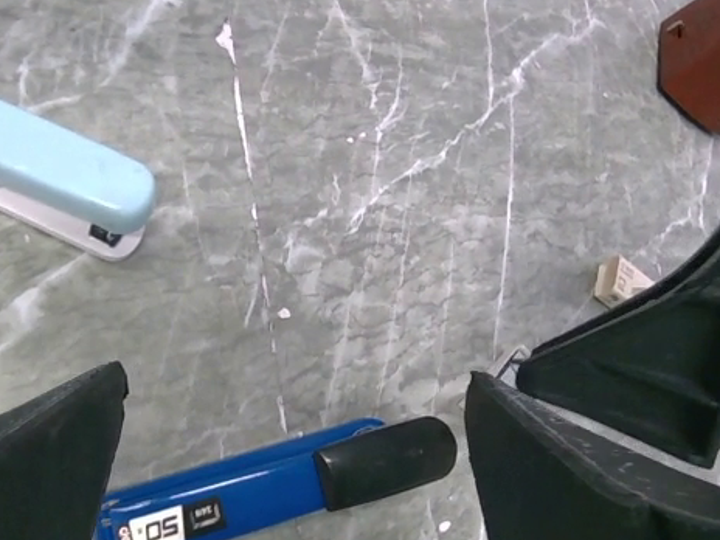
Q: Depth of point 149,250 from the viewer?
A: around 285 millimeters
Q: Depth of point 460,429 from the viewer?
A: around 345 millimeters
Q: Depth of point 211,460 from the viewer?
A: around 269 millimeters
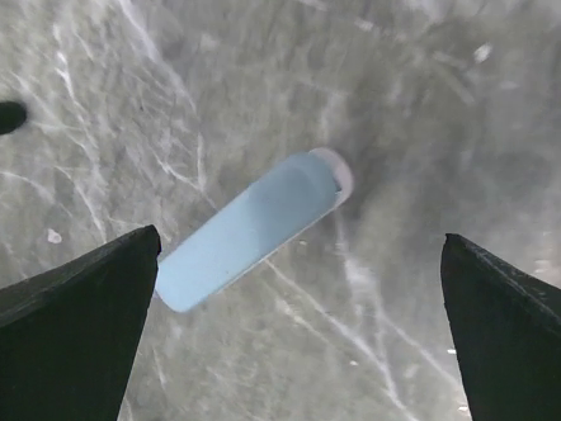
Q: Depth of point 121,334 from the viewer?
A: around 129 millimeters
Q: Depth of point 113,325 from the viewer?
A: around 124 millimeters
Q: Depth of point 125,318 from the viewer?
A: around 131 millimeters
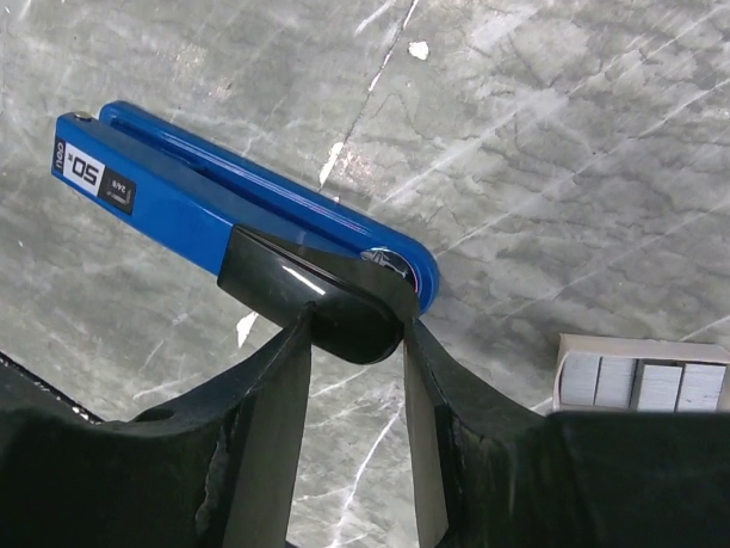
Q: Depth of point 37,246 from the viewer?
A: around 237 millimeters
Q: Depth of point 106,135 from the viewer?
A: around 166 millimeters
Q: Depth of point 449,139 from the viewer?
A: around 164 millimeters
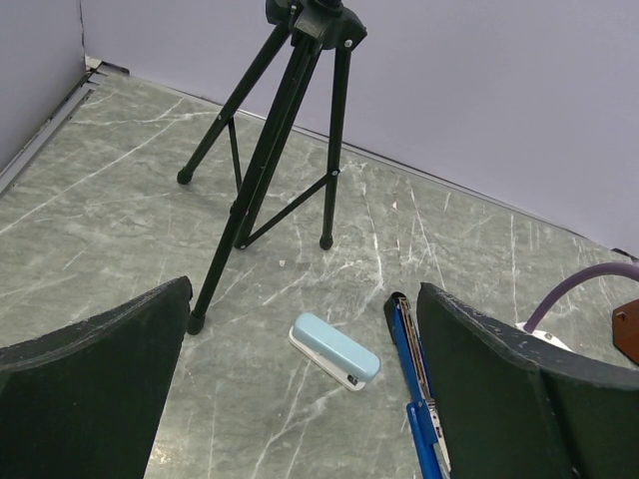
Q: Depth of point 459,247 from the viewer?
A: around 666 millimeters
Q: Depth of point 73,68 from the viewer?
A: around 597 millimeters
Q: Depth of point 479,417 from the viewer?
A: around 90 millimeters
